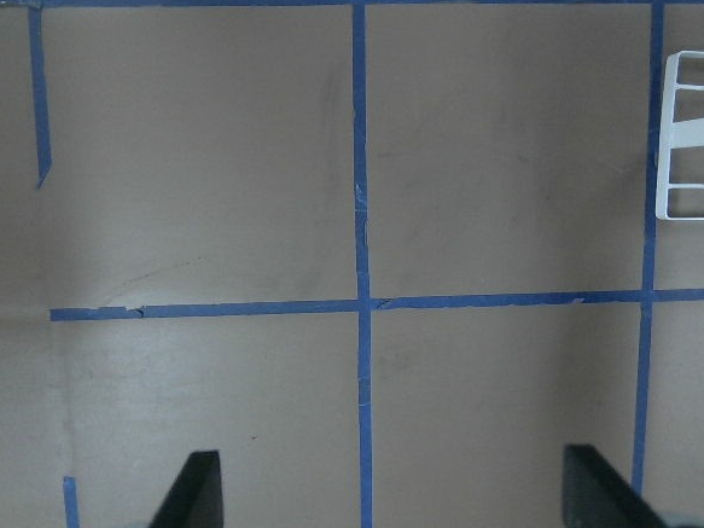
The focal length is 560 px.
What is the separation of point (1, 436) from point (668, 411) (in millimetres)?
562

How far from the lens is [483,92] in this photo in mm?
442

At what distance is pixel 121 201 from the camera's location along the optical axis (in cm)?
43.7

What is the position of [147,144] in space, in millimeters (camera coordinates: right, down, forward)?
(-158, -92, 432)

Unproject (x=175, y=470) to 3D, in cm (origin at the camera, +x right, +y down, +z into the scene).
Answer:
(-14.7, 17.3, 47.0)

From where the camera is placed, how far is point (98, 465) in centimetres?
46.5

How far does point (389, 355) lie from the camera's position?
467 millimetres

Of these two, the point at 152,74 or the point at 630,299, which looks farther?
the point at 630,299

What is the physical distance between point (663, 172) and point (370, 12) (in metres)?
0.266

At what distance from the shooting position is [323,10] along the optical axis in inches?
16.78

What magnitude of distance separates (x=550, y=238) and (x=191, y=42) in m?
0.322

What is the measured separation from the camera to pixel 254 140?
0.436m

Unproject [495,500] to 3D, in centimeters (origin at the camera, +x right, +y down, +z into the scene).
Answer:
(12.5, 20.6, 49.1)

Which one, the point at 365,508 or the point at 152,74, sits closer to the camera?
the point at 152,74

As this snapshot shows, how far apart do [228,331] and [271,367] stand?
4.6 cm

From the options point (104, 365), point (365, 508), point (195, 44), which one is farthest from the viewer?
point (365, 508)

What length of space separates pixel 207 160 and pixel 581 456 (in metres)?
0.367

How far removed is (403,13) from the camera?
1.411 ft

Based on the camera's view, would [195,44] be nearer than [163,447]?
Yes

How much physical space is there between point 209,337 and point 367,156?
0.194 meters

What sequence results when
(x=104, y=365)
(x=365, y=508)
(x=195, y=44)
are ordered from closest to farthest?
(x=195, y=44)
(x=104, y=365)
(x=365, y=508)

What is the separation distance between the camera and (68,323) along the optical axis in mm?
447

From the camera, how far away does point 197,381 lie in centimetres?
46.0
